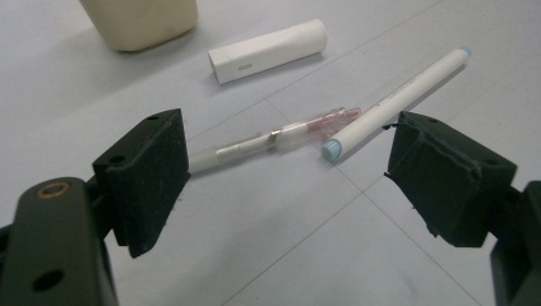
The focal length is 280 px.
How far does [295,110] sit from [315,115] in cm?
1.5

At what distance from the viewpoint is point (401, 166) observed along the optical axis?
0.317 ft

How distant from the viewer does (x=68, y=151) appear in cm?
17.3

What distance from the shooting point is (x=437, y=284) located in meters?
0.126

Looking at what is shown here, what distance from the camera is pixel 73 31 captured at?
0.811ft

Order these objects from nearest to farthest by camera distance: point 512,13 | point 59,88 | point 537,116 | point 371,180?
1. point 371,180
2. point 537,116
3. point 59,88
4. point 512,13

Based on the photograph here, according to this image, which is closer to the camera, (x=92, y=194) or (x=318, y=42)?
(x=92, y=194)

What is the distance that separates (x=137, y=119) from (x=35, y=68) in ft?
0.368

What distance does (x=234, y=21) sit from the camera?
251 millimetres

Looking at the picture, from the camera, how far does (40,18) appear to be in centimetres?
26.0

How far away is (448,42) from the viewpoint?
227 mm

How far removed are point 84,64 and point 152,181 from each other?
0.198m

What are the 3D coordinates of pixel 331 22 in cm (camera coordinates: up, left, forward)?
(11.7, -5.4, 24.7)

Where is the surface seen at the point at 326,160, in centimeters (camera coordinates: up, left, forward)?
(-0.4, -3.3, 16.6)

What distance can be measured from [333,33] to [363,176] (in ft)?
0.459

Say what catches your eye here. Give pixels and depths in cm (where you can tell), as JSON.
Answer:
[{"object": "clear pen", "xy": [274, 135]}, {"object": "short stick", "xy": [268, 51], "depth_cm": 19.9}, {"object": "white pen", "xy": [394, 96], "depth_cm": 18.1}]

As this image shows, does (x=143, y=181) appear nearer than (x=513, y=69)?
Yes

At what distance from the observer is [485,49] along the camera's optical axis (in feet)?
0.728
